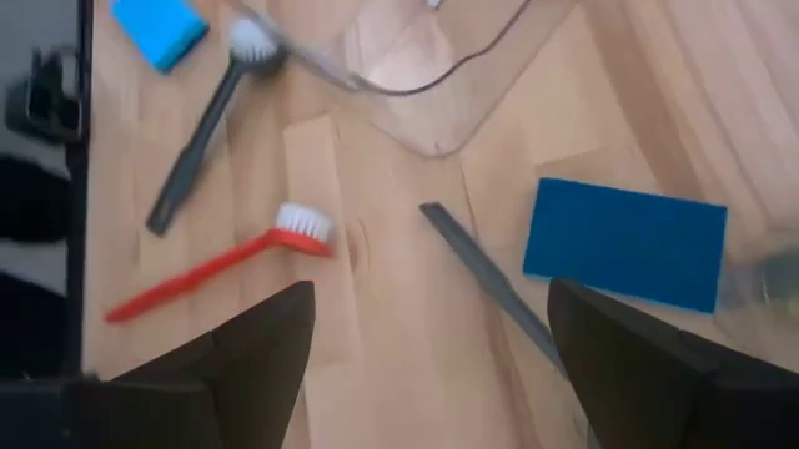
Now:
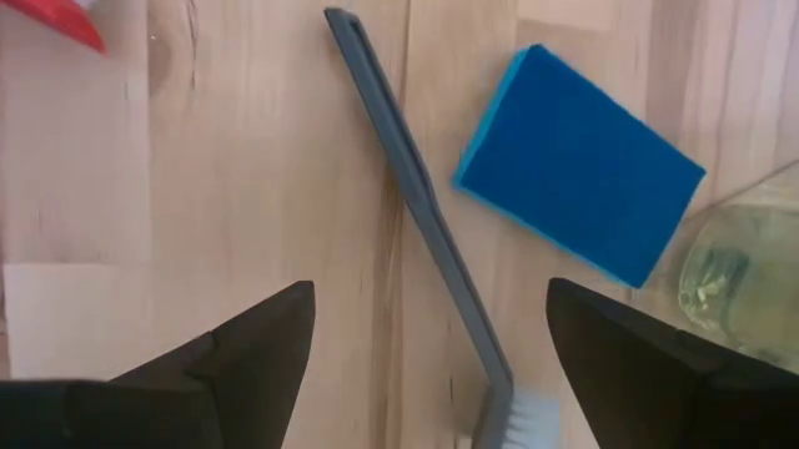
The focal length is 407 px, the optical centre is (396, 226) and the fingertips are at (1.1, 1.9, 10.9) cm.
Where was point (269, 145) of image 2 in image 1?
[410, 283]
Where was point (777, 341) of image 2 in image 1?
out of view
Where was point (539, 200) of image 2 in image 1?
[587, 267]
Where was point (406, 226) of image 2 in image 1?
[499, 312]
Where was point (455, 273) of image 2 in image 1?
[534, 330]
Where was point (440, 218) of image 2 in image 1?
[517, 298]
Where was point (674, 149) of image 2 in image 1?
[689, 201]
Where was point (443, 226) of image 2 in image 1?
[521, 302]
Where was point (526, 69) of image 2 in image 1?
[543, 192]
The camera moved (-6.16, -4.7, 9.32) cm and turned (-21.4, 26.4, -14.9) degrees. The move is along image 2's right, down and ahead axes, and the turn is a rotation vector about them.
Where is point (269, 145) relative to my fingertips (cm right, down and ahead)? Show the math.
Same point in image 1: (410, 283)
Lens distortion: small
Without the rotation = (410, 283) rotated by (21.4, -26.4, 14.9) degrees = (213, 100)
Shift in x = 213 - 269 = -56 px
Pixels from centre = 213 - 396 = -183 px
Depth = (focal length * move right - pixels from centre * move ahead) / shift = (407 * (-6.16) - (-183) * 9.32) / (-56) = (-2507.12 - (-1705.56)) / (-56) = -801.56 / (-56) = 14.3 cm
Right of the camera = (x - centre x) * depth / focal length = (269 - 396) * 14.3 / 407 = -4.5 cm
Down from the camera = (y - centre y) * depth / focal length = (145 - 226) * 14.3 / 407 = -2.8 cm
Offset = (right, down, depth) - fingertips = (-4.5, -2.8, 14.3) - (1.1, 1.9, 10.9) = (-5.6, -4.7, 3.4) cm
Is that point where the fingertips would close? no
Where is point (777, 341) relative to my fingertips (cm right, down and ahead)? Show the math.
Same point in image 1: out of view, so can't triangulate
Depth by eye ~ 20.7 cm
Right of the camera ~ 19.6 cm
Down from the camera ~ 5.9 cm
Offset = (right, down, depth) - fingertips = (19.6, 5.9, 20.7) - (1.1, 1.9, 10.9) = (18.5, 4.0, 9.8) cm
Is that point where the fingertips would close? no
